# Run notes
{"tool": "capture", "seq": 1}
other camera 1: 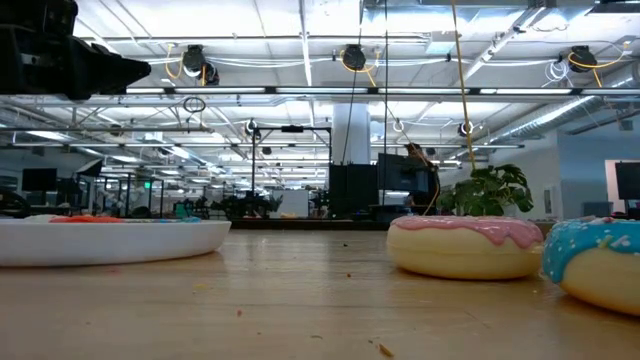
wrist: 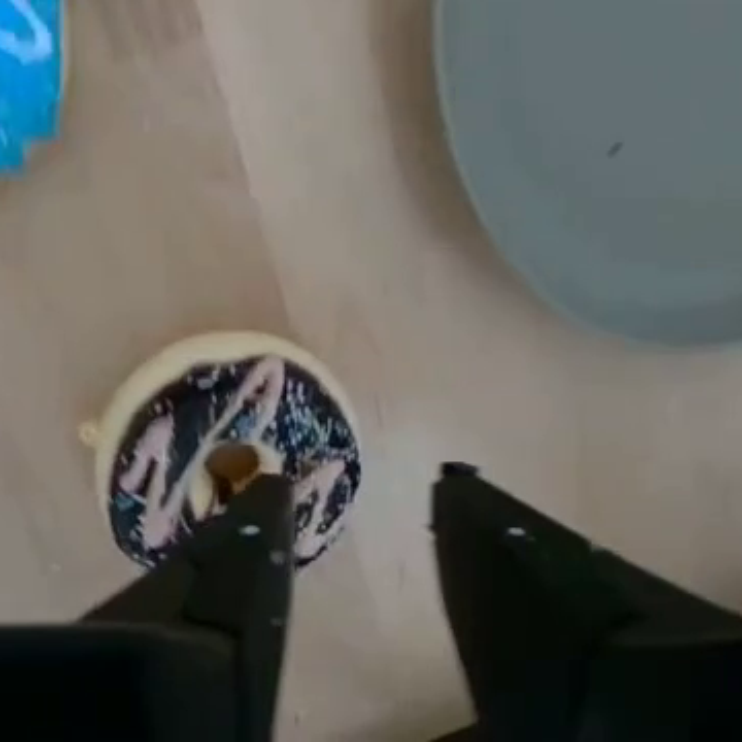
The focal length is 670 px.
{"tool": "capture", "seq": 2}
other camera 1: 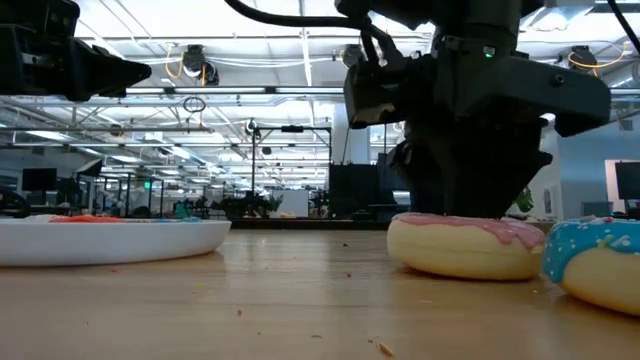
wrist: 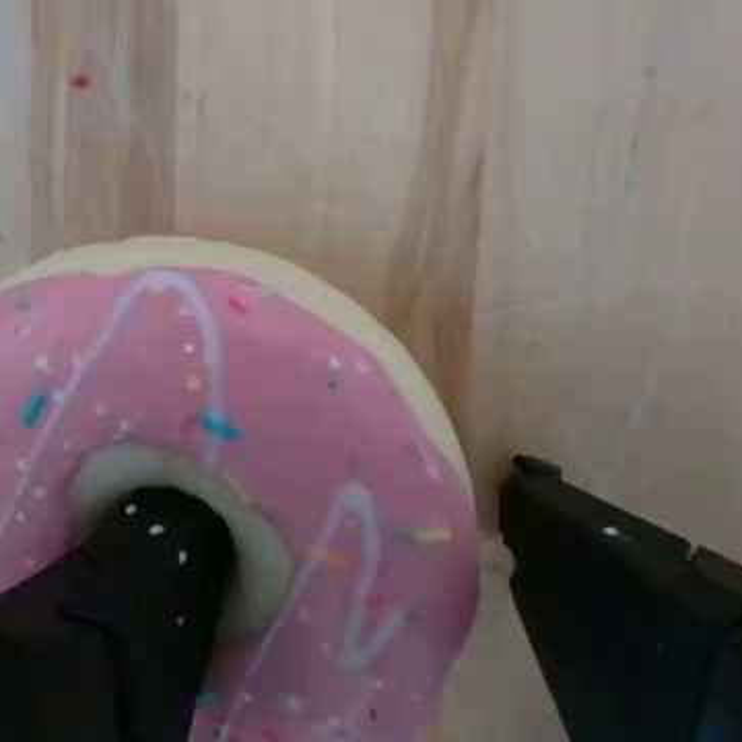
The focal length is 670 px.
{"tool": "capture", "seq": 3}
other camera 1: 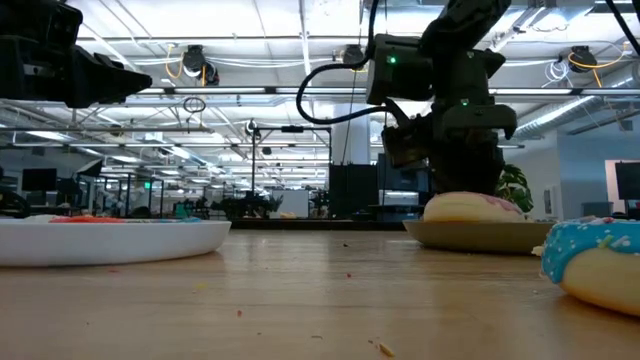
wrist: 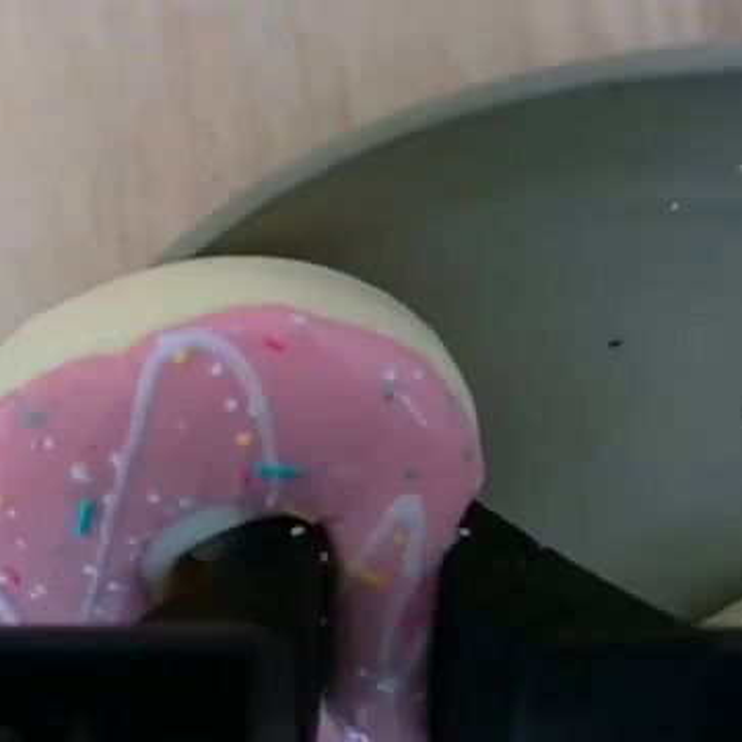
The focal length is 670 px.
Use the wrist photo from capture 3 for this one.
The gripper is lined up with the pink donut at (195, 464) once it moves 2.3 cm left and 1.7 cm up.
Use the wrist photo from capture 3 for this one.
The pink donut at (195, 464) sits 8.0 cm from the camera.
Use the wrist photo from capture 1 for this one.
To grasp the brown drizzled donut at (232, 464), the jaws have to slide left.
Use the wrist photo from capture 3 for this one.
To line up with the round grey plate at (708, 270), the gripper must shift right.
